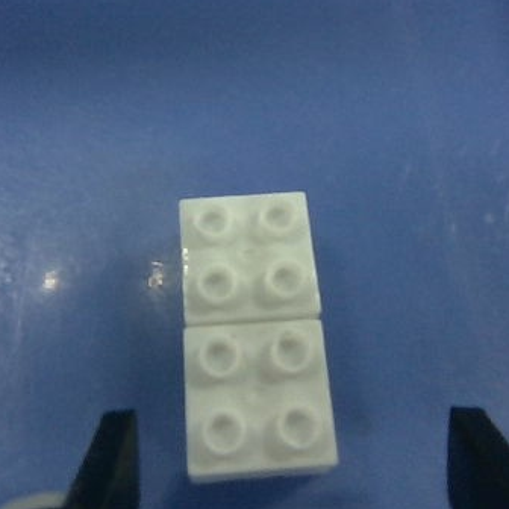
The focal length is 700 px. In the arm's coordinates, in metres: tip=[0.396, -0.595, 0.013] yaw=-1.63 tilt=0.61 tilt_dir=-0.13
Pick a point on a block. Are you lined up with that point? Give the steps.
Block: pixel (258, 391)
Where the gripper would land if lowered straight down: (292, 446)
Gap right in the image ≈ -0.009 m
Gap up in the image ≈ 0.010 m
Image right, in the arm's axes = (cos(yaw), sin(yaw)) = (cos(-1.63), sin(-1.63)) = (-0.059, -0.998)
Image up, in the arm's axes = (-sin(yaw), cos(yaw)) = (0.998, -0.059)
Move = gap right * image right + gap up * image up = -0.009 * (-0.059, -0.998) + 0.010 * (0.998, -0.059) = (0.011, 0.008) m
Target = tip + move = (0.396, -0.595) + (0.011, 0.008) = (0.407, -0.587) m
Distance to move = sqrt(0.011^2 + 0.008^2) = 0.014 m
Lined up (within 0.02 m)? 0.014 < 0.02, so yes
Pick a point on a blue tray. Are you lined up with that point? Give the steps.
Blue tray: pixel (26, 43)
Where the gripper would land if lowered straight down: (292, 446)
Gap right in the image ≈ -0.077 m
Gap up in the image ≈ 0.123 m
Image right, in the arm's axes = (cos(yaw), sin(yaw)) = (cos(-1.63), sin(-1.63)) = (-0.059, -0.998)
Image up, in the arm's axes = (-sin(yaw), cos(yaw)) = (0.998, -0.059)
Move = gap right * image right + gap up * image up = -0.077 * (-0.059, -0.998) + 0.123 * (0.998, -0.059) = (0.127, 0.070) m
Target = tip + move = (0.396, -0.595) + (0.127, 0.070) = (0.523, -0.525) m
Distance to move = sqrt(0.127^2 + 0.070^2) = 0.145 m
Lined up (within 0.02 m)? 0.145 >= 0.02, so no
